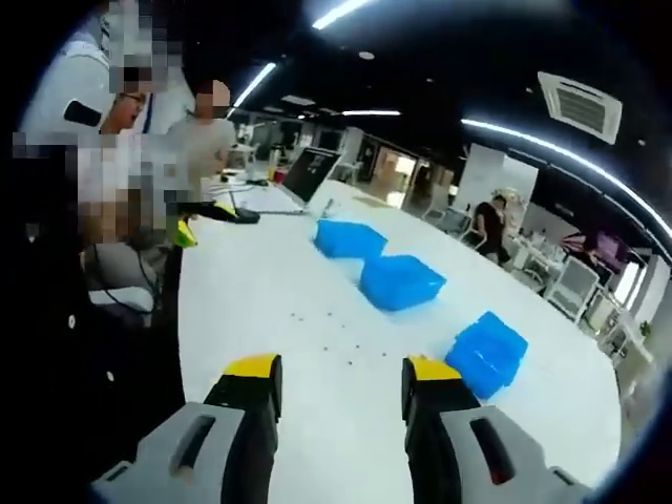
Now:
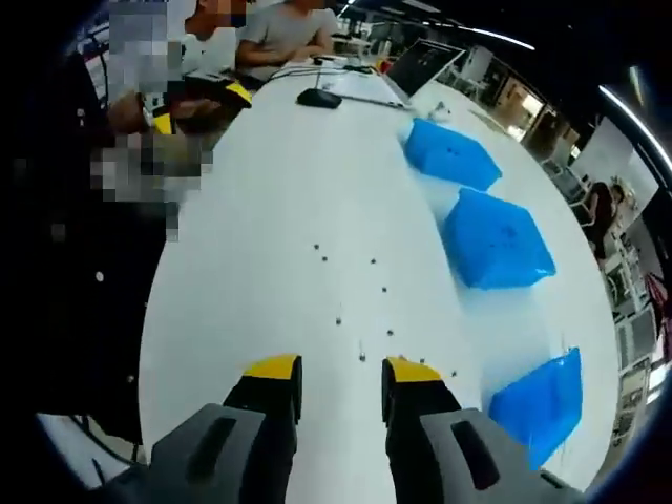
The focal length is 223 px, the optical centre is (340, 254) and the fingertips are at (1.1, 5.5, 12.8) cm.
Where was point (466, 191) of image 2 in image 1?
[368, 258]
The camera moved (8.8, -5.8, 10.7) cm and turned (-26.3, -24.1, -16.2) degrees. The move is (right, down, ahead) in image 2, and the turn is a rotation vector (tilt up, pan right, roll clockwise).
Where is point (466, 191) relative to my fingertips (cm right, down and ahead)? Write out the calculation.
Match in image 1: (368, 258)
Lens distortion: too large to triangulate
Estimated depth ≈ 24.1 cm
Right of the camera ≈ 16.0 cm
Down from the camera ≈ -8.0 cm
From the fingertips = (right, down, depth) - fingertips = (16.0, -8.0, 24.1) - (1.1, 5.5, 12.8) = (14.9, -13.5, 11.3) cm
Would closing now pinch that exact spot? no
